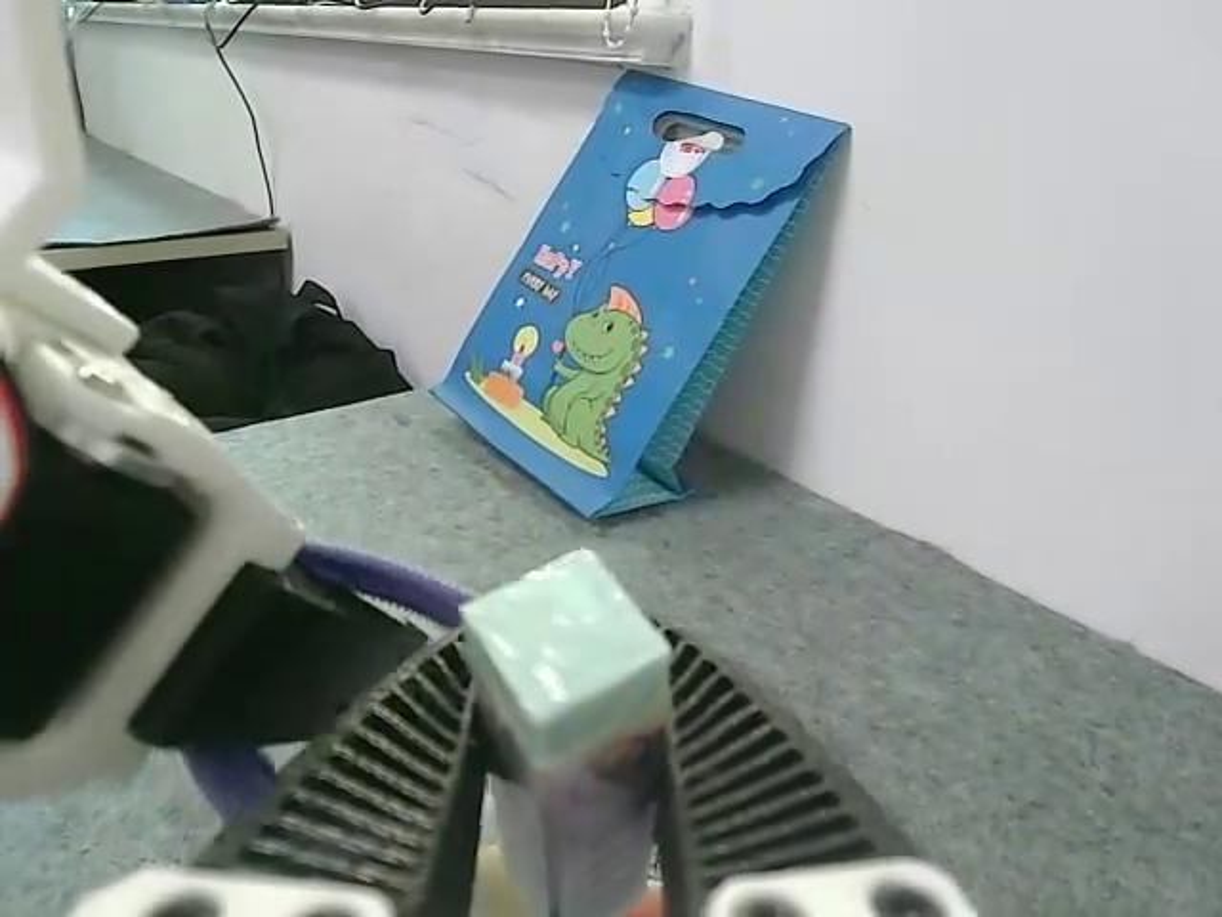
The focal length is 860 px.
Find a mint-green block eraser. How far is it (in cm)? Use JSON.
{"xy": [569, 667], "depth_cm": 10.0}
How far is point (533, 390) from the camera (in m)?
0.553
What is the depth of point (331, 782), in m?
0.089
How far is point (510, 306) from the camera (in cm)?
59.1
